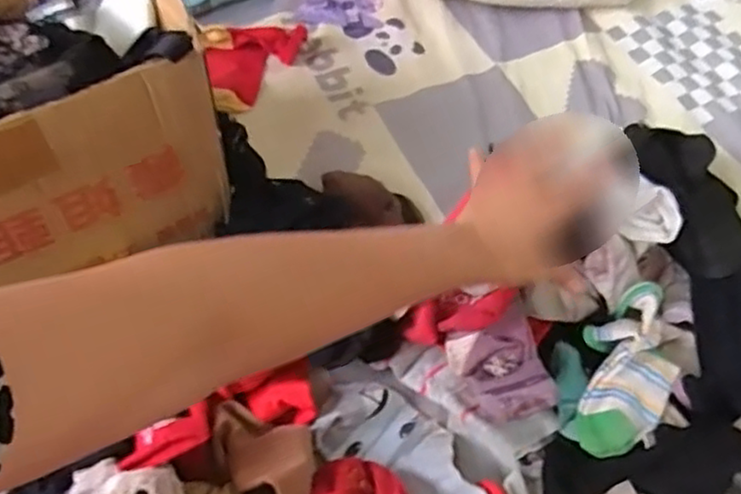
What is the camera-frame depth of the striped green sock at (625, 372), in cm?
56.5
